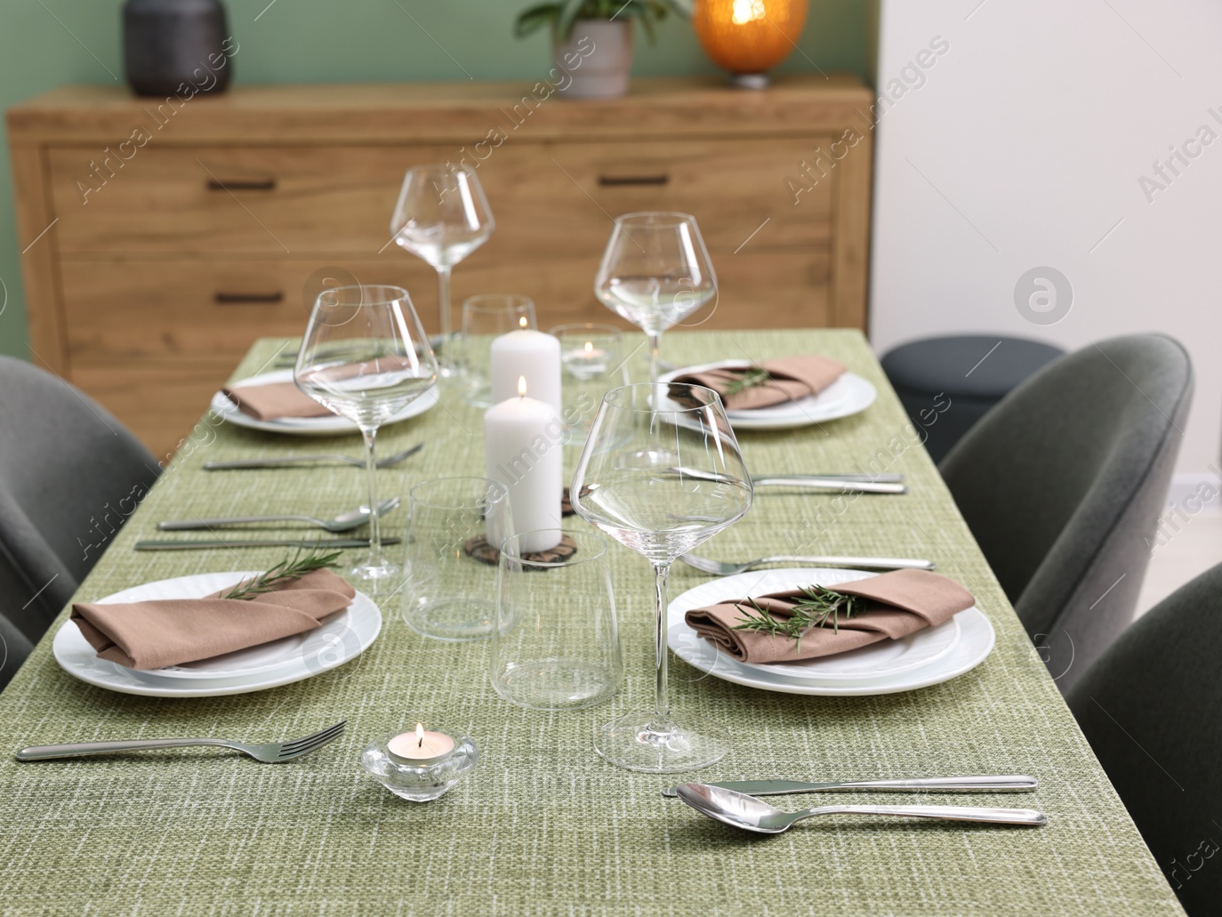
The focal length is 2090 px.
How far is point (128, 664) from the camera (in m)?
1.355
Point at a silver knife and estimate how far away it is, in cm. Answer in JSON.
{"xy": [880, 785], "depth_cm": 122.9}
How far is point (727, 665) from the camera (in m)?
1.356
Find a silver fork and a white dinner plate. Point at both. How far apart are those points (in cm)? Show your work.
Silver fork: pixel (142, 744), depth ≈ 129.1 cm
White dinner plate: pixel (229, 664), depth ≈ 137.1 cm
Difference across the image ≈ 6.0 cm
Depth difference = 137.1 - 129.1 = 8.0 cm
Total distance = sqrt(difference across the image^2 + depth difference^2) = sqrt(6.0^2 + 8.0^2) = 10.0 cm
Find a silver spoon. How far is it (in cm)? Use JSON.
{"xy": [780, 821], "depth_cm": 119.9}
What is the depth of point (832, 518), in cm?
165.9
